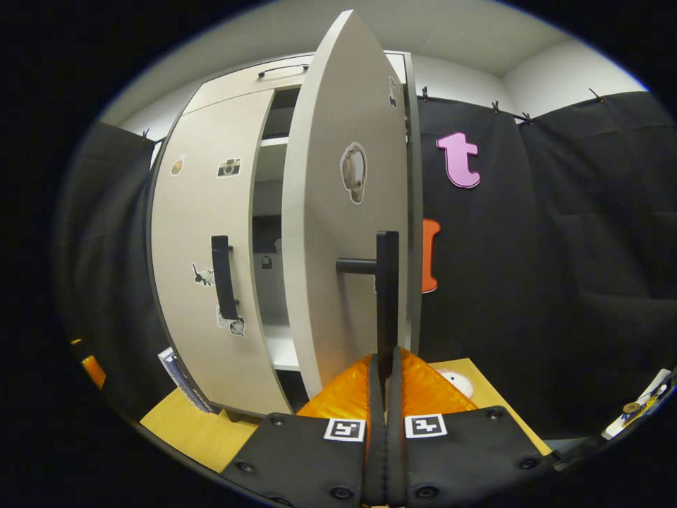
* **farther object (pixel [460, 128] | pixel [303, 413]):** Pixel [460, 128].
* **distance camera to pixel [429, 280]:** 71.7 centimetres.
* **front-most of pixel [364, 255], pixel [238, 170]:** Pixel [364, 255].
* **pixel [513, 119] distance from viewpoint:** 61.7 centimetres.
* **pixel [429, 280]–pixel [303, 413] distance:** 72.2 centimetres.
